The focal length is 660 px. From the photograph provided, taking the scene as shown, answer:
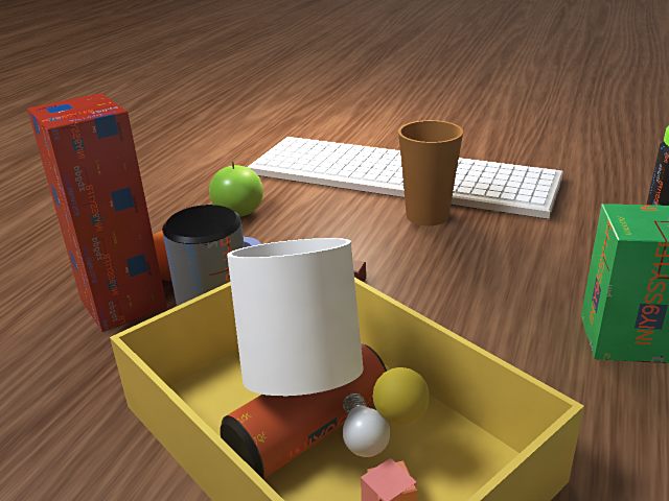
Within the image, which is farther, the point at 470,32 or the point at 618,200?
the point at 470,32

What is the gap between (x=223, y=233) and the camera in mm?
607

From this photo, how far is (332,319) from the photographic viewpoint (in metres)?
0.45

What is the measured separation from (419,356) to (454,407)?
1.96 inches

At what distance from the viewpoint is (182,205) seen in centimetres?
90.9

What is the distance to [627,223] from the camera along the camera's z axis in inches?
22.03

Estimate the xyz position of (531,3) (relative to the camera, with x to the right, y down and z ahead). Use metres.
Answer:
(0.603, -0.757, 2.035)

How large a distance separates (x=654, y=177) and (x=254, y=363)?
0.48 metres

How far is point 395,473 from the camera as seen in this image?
0.46 m

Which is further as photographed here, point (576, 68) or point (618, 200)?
point (576, 68)

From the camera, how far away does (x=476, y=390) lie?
0.52m

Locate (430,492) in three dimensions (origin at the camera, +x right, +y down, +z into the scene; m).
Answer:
(0.069, 0.174, 0.478)

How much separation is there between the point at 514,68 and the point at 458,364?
106.5 centimetres

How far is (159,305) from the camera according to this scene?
0.69 m

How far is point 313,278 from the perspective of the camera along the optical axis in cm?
44.4

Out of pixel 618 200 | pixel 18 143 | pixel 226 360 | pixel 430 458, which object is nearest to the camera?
pixel 430 458

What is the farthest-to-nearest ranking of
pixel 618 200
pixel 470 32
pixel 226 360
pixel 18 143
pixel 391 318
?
pixel 470 32 > pixel 18 143 > pixel 618 200 > pixel 226 360 > pixel 391 318

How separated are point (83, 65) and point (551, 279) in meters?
1.30

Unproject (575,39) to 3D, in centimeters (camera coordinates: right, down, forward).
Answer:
(59.1, -51.9, 162.9)

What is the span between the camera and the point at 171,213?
0.89m

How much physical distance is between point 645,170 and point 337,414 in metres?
0.67

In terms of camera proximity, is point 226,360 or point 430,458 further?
point 226,360

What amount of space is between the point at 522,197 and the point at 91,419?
572 mm
